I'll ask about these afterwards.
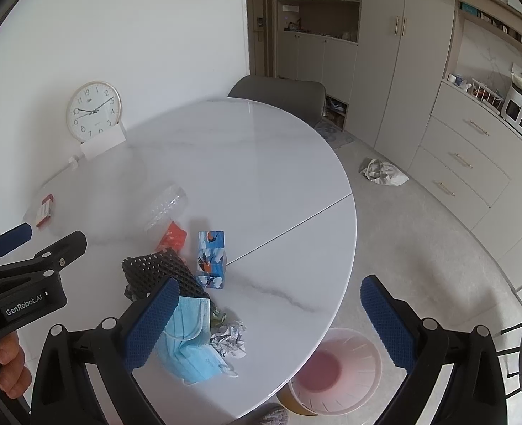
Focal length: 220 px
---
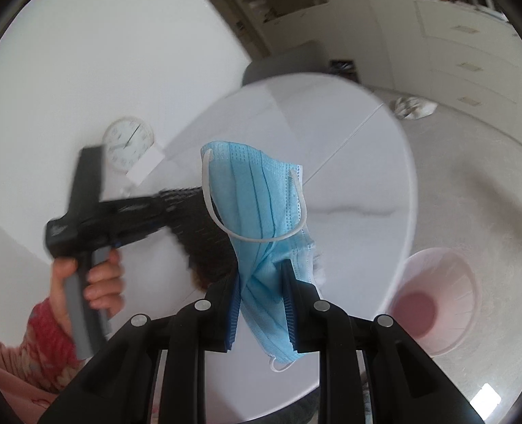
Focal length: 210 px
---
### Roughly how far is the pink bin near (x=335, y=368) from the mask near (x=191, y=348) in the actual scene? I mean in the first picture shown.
60 centimetres

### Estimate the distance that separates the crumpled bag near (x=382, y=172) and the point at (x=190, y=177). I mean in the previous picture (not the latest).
158 centimetres

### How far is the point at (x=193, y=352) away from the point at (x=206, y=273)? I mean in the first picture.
15 centimetres

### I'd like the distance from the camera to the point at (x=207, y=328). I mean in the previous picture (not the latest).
27 centimetres

